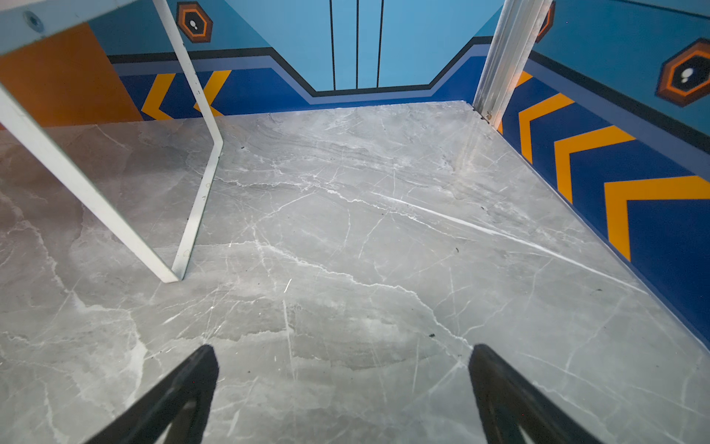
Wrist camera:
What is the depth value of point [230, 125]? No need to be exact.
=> 15 in
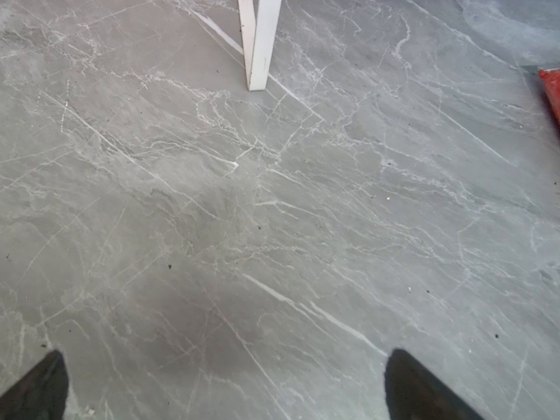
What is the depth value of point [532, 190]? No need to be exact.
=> 10 in
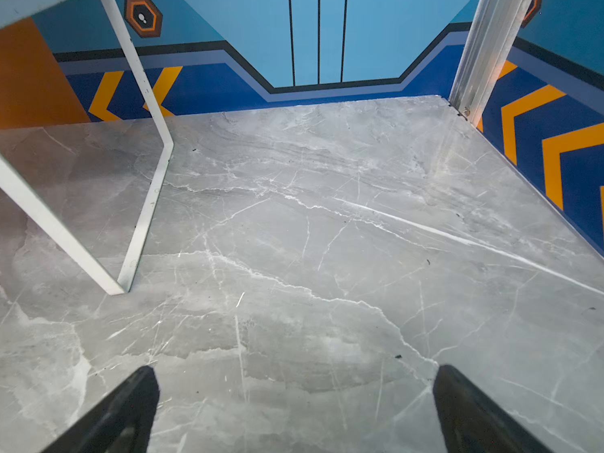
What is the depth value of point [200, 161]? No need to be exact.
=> 12 in
